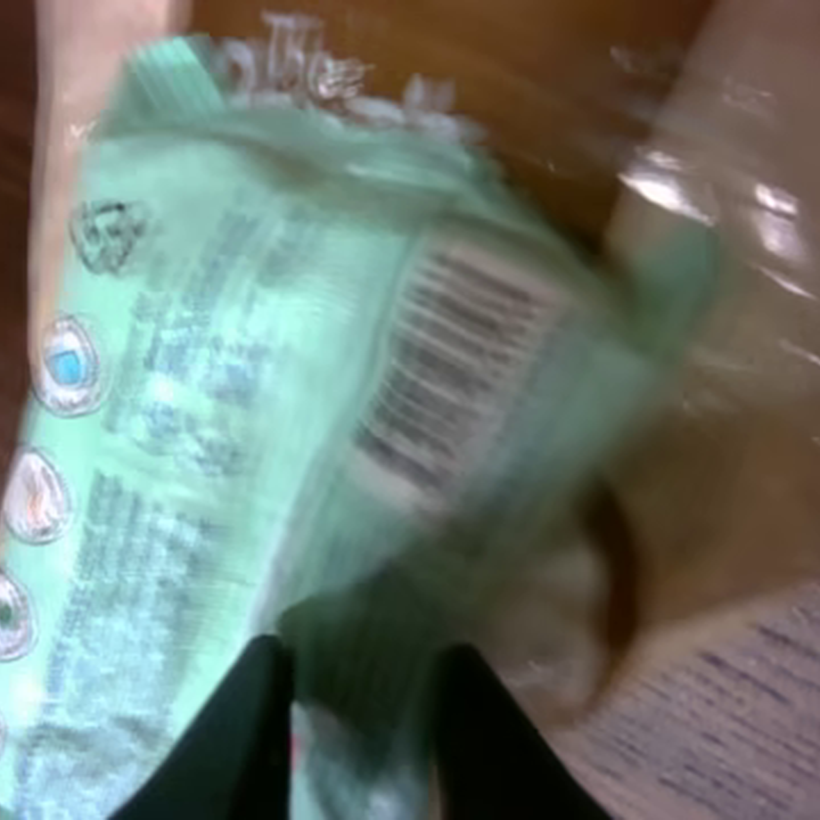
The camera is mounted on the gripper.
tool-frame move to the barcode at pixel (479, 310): 1.0 cm to the right; 4.7 cm up; 0.6 cm forward
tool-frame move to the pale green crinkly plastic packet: 0.4 cm to the left; 3.8 cm up; 0.9 cm forward
